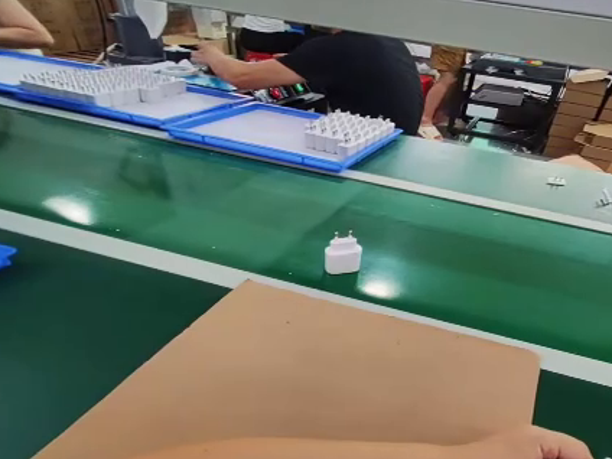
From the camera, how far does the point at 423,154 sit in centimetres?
116.6

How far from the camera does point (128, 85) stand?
1.312 m

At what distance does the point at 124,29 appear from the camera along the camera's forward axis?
1623 millimetres

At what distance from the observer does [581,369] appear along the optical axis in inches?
17.12

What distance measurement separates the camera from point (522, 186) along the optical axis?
92.8cm

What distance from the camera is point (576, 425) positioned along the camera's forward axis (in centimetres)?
40.2

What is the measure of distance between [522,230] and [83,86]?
45.29 inches

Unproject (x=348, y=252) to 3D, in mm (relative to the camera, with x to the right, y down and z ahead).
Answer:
(61, 43, 624)

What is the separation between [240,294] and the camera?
1.921 feet

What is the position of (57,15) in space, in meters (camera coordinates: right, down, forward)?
(-1.803, -2.177, 4.172)

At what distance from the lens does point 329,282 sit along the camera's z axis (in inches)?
25.37

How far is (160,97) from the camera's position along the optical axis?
53.79 inches

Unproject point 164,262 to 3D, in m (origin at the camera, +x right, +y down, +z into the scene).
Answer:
(-0.173, 0.058, 0.656)
